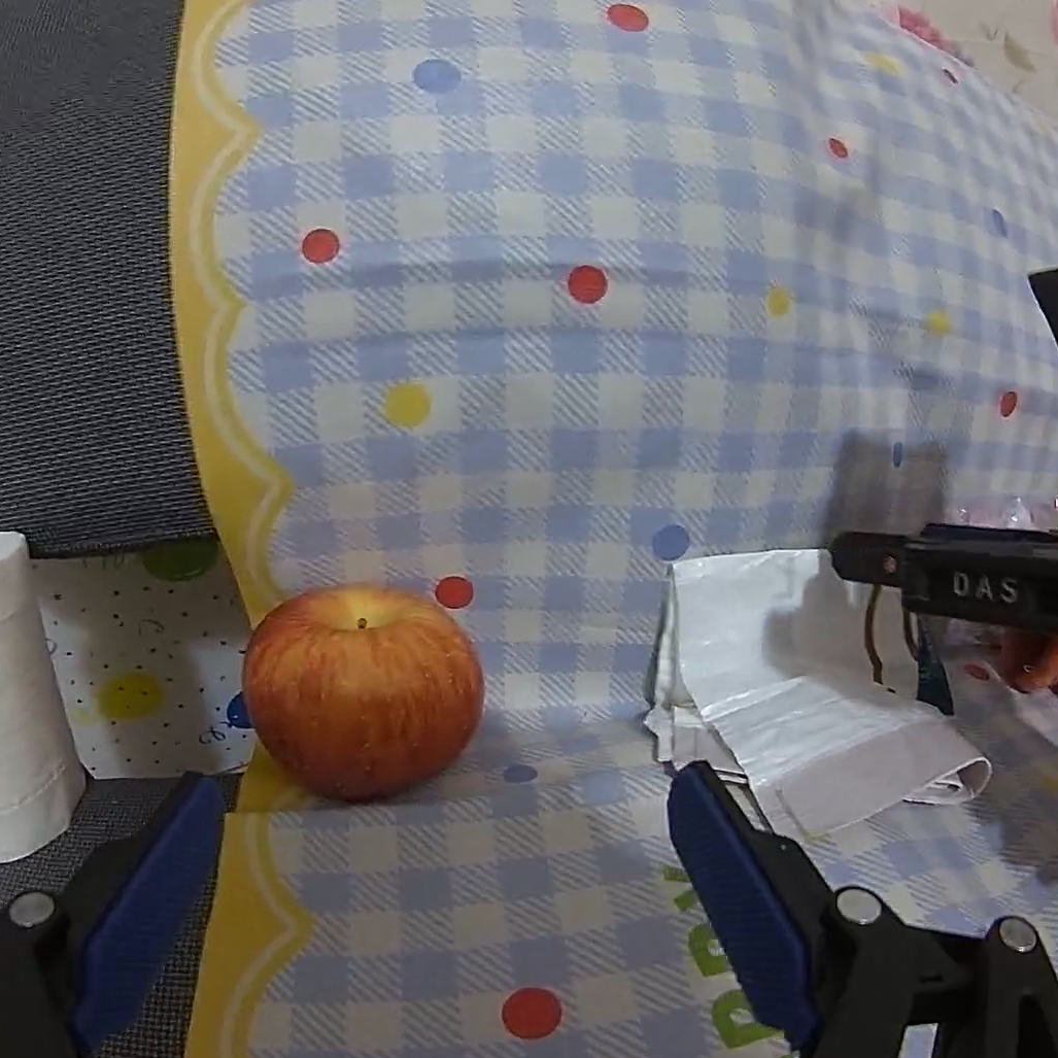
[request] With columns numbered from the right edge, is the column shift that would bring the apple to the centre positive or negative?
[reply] negative
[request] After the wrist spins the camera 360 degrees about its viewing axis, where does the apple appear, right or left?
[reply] left
